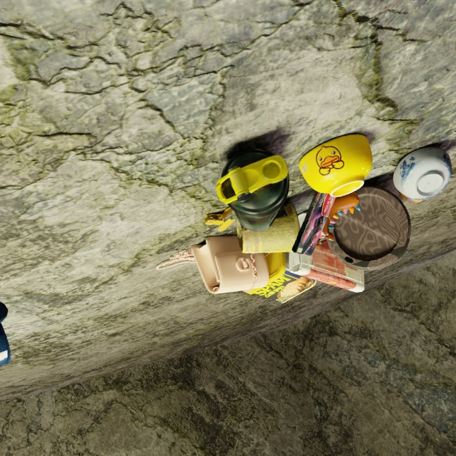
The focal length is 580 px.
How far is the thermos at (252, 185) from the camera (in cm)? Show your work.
Edge pixels: (252, 149), (252, 231)
True size across the view ~ 12.2 cm
Apparent size = 231 - 149 = 82 px
Distance = focal length * true size / apparent size = 580 * 12.2 / 82 = 86.3 cm
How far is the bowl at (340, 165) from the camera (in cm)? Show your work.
Edge pixels: (298, 165), (372, 165)
True size across the view ~ 11.7 cm
Apparent size = 372 - 298 = 74 px
Distance = focal length * true size / apparent size = 580 * 11.7 / 74 = 91.7 cm
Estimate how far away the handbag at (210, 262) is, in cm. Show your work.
Edge pixels: (157, 267), (267, 262)
True size across the view ~ 23.5 cm
Apparent size = sqrt((267 - 157)**2 + (267 - 262)**2) = 110 px
Distance = focal length * true size / apparent size = 580 * 23.5 / 110 = 123.9 cm
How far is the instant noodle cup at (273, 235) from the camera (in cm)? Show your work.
Edge pixels: (237, 228), (300, 227)
True size across the view ~ 11.8 cm
Apparent size = sqrt((300 - 237)**2 + (228 - 227)**2) = 63 px
Distance = focal length * true size / apparent size = 580 * 11.8 / 63 = 108.6 cm
